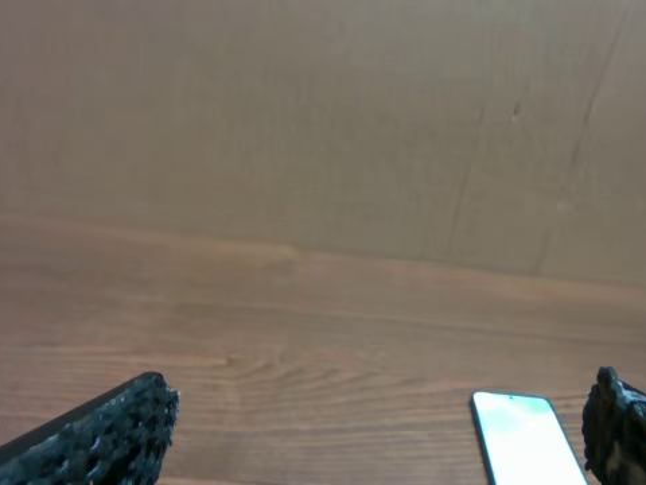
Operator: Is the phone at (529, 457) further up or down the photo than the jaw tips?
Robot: down
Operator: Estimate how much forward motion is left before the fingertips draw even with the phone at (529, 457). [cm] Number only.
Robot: 16.3
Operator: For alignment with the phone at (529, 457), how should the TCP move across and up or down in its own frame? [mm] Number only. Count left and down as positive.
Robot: (-113, 229)
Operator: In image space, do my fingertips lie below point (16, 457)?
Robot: no
